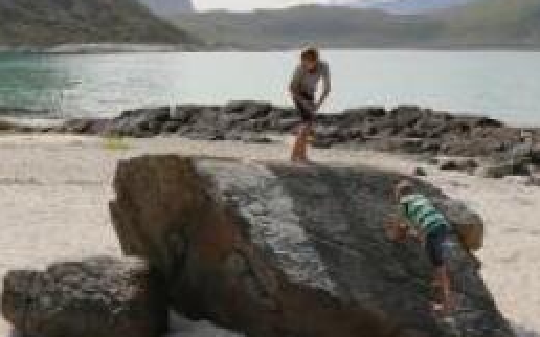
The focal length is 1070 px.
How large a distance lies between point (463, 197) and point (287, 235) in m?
17.8

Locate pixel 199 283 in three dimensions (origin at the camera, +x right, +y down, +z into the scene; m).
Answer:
(-1.04, 1.69, 15.82)

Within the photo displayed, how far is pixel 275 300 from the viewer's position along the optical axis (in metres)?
14.6

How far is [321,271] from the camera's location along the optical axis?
48.4 feet

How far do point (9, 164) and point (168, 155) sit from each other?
2201 cm

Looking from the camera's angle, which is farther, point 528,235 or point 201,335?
point 528,235

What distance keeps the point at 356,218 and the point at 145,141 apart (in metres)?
35.9

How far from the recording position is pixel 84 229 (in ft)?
78.5

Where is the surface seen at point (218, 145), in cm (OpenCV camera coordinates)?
(-239, -107, 4943)

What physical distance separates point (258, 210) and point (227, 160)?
4.31 ft

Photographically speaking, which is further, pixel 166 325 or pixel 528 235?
pixel 528 235

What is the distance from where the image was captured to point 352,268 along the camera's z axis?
15108mm

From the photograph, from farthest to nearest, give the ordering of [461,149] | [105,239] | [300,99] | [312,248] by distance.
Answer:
[461,149] → [105,239] → [300,99] → [312,248]

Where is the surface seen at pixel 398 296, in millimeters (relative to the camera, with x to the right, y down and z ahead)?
(1789, 1774, 15184)

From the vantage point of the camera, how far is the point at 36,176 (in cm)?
3380

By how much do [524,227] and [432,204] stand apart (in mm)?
9968

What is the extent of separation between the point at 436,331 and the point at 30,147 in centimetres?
3152

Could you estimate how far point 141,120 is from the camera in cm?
5954

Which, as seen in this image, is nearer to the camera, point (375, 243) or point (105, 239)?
point (375, 243)

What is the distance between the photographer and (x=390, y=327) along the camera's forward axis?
14.7 metres

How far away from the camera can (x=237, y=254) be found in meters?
15.1

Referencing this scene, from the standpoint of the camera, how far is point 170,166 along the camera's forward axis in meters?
16.0

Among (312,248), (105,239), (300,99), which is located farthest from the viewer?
(105,239)
